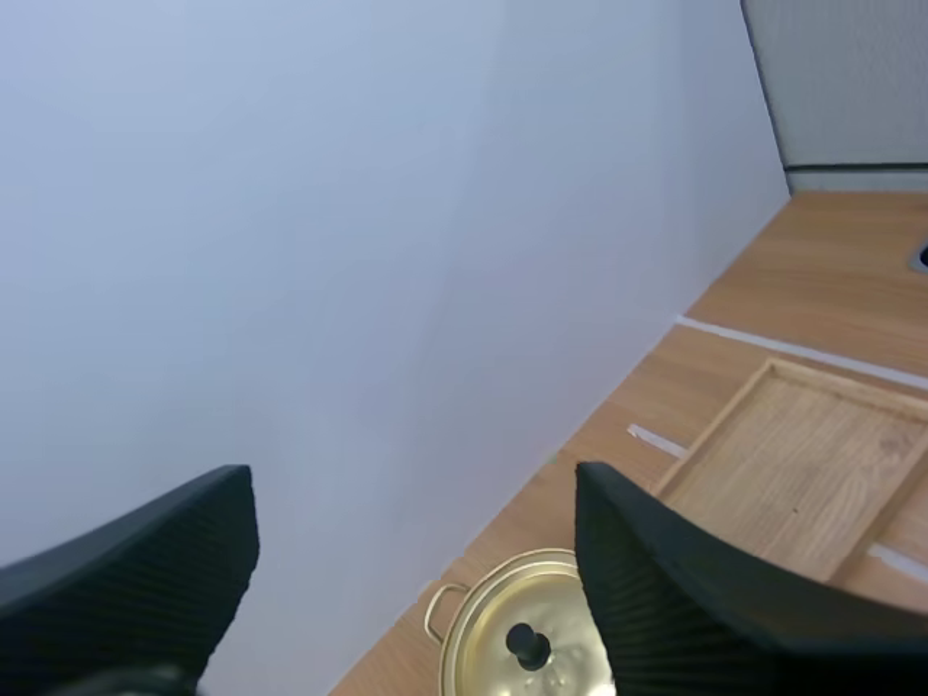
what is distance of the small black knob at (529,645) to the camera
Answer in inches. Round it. 16
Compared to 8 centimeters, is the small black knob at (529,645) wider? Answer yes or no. no
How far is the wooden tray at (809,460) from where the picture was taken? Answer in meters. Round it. 0.49
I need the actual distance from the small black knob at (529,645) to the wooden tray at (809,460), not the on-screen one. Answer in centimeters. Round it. 29
